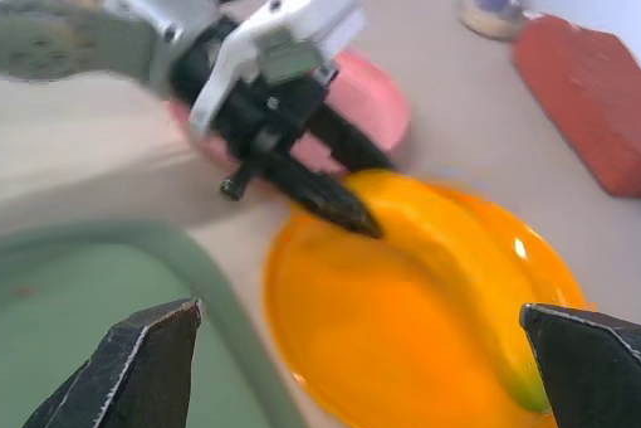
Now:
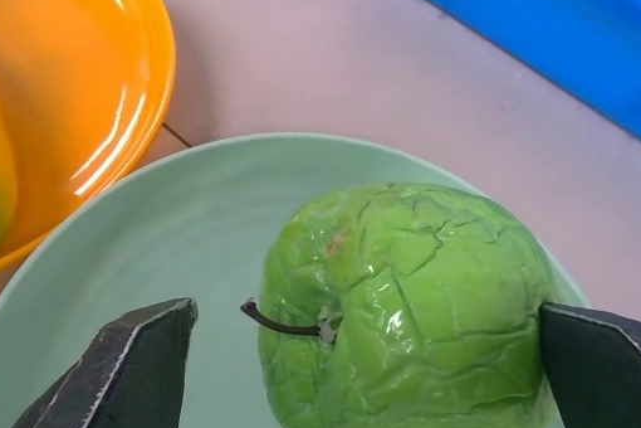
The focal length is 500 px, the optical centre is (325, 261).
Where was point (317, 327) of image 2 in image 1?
out of view
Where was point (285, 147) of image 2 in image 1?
out of view
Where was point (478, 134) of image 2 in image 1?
out of view
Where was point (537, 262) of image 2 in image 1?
out of view
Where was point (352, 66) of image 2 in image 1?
out of view
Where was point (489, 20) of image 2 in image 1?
out of view
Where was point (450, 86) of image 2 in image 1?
out of view
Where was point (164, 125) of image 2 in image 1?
hidden
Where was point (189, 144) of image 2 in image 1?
hidden
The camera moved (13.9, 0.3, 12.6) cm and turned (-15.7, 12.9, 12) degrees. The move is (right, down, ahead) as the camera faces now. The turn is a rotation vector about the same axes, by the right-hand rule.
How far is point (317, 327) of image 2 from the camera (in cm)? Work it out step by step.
Match in image 1: out of view, so can't triangulate
Depth ≈ 9.6 cm
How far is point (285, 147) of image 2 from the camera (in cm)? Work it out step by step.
Match in image 1: out of view, so can't triangulate
Depth ≈ 18.1 cm
